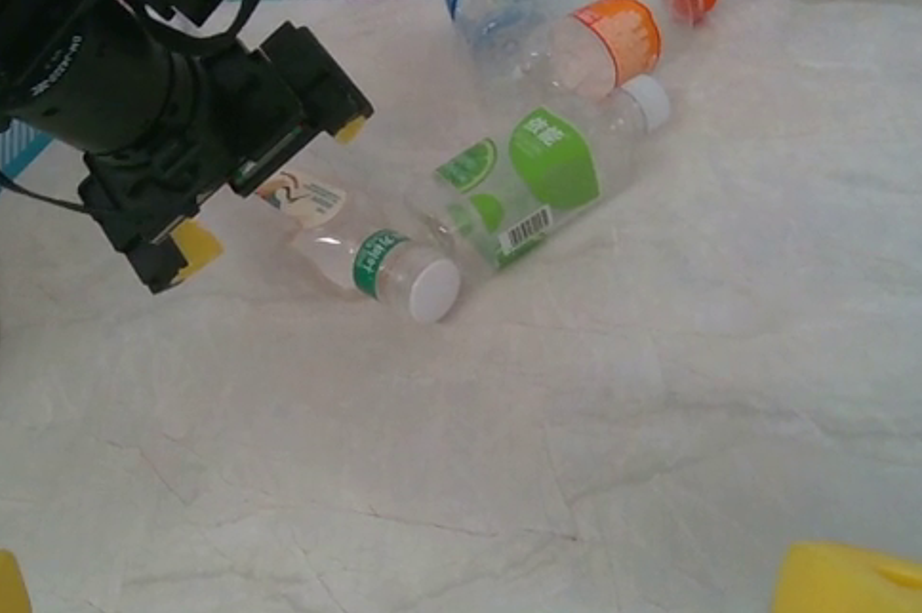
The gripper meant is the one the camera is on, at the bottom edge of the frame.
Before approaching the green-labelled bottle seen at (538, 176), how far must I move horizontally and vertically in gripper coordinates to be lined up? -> Right: 8.0 cm; down: 4.5 cm
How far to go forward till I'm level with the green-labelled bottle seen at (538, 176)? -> 32.7 cm
